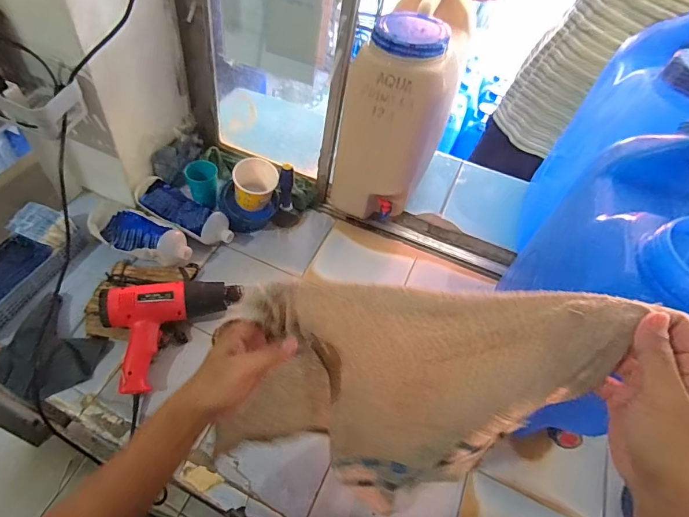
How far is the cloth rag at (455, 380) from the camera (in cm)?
44.9
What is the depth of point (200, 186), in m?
0.91
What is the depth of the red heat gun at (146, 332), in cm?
73.0
